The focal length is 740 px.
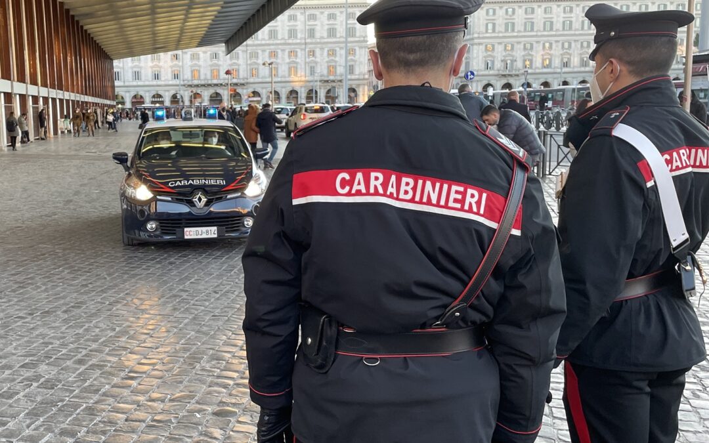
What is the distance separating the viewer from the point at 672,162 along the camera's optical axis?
2402 millimetres

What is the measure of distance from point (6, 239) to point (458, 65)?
8.93 meters

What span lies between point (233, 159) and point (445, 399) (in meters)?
8.19

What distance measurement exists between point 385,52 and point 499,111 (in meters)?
9.53

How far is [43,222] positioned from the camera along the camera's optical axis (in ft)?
35.9

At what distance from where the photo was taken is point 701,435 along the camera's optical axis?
394cm

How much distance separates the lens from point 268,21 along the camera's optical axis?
42969 millimetres

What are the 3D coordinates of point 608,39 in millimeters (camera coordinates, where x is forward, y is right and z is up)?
(2566, 883, 631)

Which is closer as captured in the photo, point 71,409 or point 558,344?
point 558,344

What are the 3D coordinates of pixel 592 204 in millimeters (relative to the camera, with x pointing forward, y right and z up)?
(2316, 746, 53)

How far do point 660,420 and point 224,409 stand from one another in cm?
247

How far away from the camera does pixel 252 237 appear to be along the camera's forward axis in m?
2.03

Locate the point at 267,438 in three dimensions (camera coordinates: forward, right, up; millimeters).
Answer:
(2086, -245, -611)

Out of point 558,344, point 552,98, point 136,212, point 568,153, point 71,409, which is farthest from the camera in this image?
point 552,98

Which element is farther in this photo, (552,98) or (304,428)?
(552,98)

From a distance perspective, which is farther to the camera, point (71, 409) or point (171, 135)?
point (171, 135)

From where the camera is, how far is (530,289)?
189cm

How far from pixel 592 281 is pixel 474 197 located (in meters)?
0.65

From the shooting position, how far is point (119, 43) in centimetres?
6669

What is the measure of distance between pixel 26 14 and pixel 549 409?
1428 inches

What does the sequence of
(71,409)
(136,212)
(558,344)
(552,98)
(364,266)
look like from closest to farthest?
(364,266) < (558,344) < (71,409) < (136,212) < (552,98)

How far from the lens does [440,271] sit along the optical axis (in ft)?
6.08

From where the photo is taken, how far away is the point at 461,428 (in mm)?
1864
